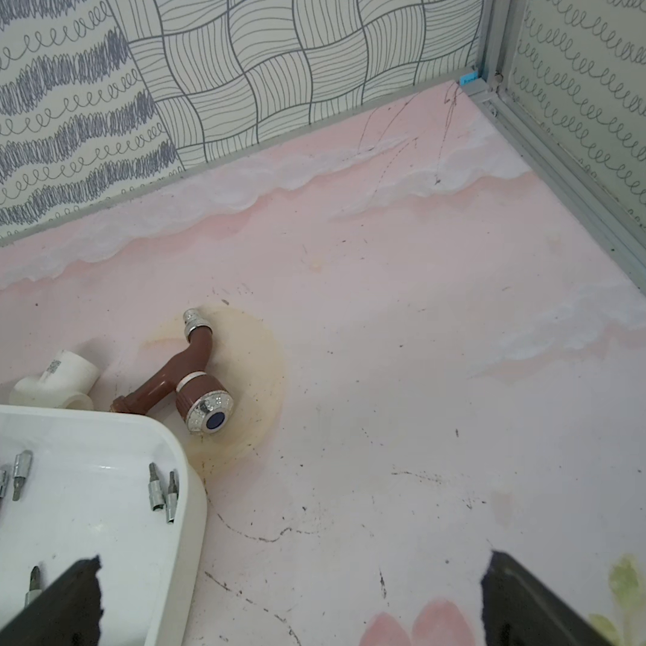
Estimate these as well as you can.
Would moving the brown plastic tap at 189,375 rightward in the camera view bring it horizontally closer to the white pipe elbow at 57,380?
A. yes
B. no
B
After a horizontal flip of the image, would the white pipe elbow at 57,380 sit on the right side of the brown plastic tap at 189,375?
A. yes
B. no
A
